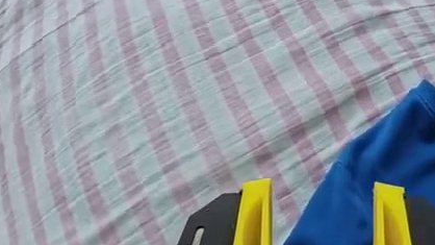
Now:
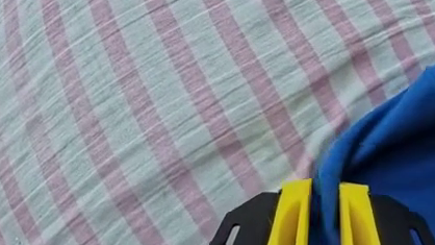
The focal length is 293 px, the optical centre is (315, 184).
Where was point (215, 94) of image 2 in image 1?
[254, 117]
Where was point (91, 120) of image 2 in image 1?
[159, 131]
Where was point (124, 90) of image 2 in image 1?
[186, 112]
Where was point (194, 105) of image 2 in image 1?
[237, 126]
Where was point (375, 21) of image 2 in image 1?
[374, 65]
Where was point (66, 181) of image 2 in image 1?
[135, 174]
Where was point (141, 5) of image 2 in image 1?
[199, 52]
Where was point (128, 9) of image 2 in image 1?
[190, 54]
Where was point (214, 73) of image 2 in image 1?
[253, 102]
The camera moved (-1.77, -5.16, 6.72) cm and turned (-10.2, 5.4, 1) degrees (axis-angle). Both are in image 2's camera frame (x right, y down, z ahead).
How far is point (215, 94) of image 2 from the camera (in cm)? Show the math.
Same point in image 1: (254, 117)
Lens distortion: too large to triangulate
Depth ≈ 21.9 cm
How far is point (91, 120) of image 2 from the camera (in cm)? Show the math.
Same point in image 1: (159, 131)
Lens distortion: too large to triangulate
Depth ≈ 18.9 cm
